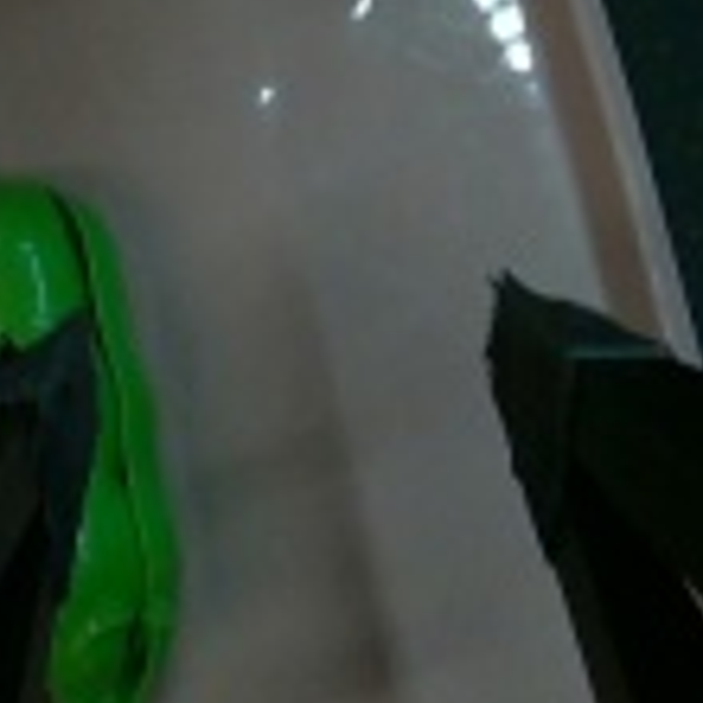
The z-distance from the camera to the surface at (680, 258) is 0.214 m.
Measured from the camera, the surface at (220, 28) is 0.218 m away.
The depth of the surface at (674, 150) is 0.217 m.
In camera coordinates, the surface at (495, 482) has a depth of 0.206 m.
